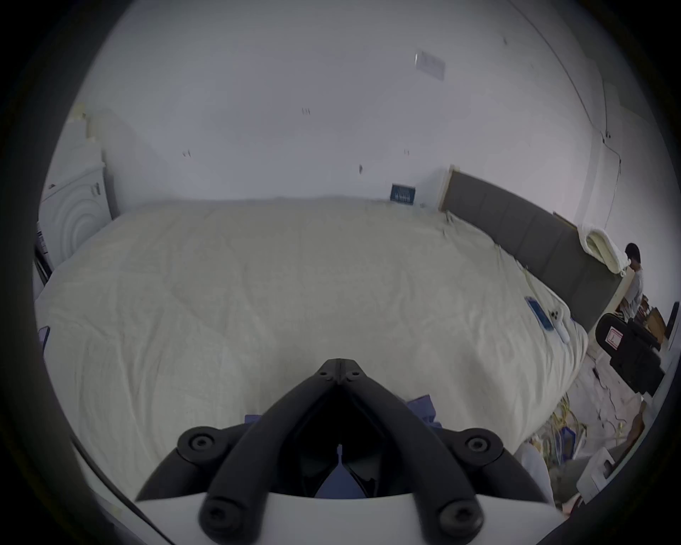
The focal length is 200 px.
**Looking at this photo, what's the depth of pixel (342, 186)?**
approximately 108.6 cm

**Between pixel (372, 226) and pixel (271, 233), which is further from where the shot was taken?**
pixel (372, 226)

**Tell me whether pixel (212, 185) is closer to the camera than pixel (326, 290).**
no

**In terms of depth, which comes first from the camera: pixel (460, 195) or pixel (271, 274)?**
pixel (271, 274)

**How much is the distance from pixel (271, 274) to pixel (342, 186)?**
approximately 81.8 cm

